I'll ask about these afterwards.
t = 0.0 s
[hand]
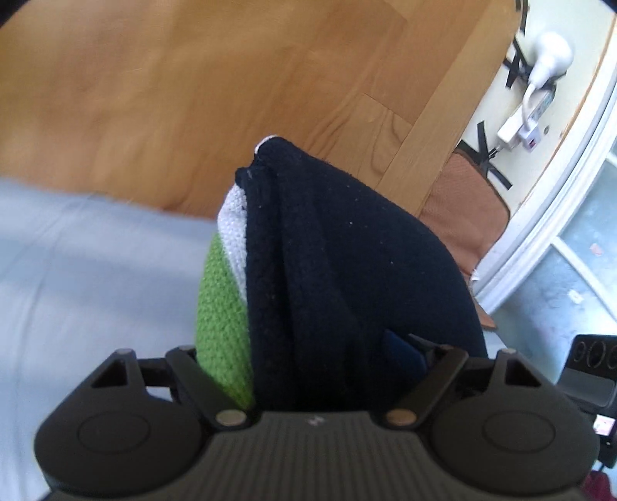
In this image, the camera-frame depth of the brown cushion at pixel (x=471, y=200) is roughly 45.6 centimeters.
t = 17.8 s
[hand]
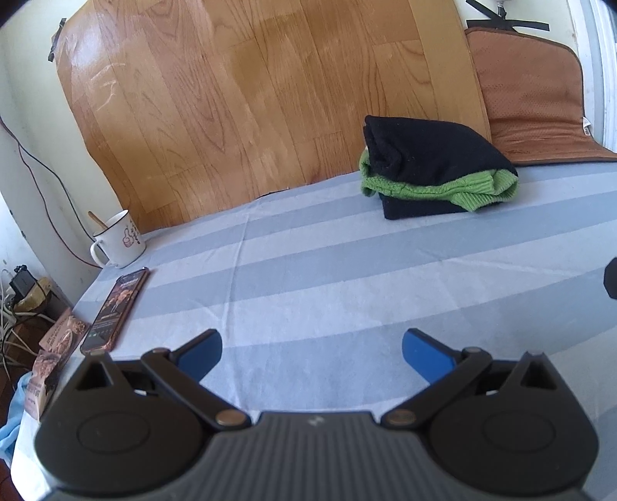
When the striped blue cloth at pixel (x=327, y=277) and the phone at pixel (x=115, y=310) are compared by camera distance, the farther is the phone.
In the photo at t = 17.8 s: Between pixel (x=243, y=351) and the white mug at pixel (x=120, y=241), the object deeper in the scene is the white mug at pixel (x=120, y=241).
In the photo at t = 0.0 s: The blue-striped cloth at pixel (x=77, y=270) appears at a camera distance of 16.3 centimeters.
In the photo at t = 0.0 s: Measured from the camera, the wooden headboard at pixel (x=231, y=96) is 24.6 centimeters away.
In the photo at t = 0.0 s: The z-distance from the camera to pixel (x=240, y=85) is 24.1 centimeters.
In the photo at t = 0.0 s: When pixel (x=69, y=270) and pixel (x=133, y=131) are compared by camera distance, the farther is pixel (x=133, y=131).
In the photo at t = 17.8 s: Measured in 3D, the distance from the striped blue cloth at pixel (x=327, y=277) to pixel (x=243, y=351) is 10.5 centimeters.
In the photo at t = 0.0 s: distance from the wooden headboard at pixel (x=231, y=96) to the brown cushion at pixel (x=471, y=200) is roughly 42.4 centimeters
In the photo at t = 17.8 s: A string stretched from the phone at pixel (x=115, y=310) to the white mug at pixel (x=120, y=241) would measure 16.9 centimeters.
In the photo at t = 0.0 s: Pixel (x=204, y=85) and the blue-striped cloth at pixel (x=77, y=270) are 20.5 centimeters apart.
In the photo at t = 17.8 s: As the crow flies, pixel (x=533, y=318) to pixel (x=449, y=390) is 16.2 centimeters.
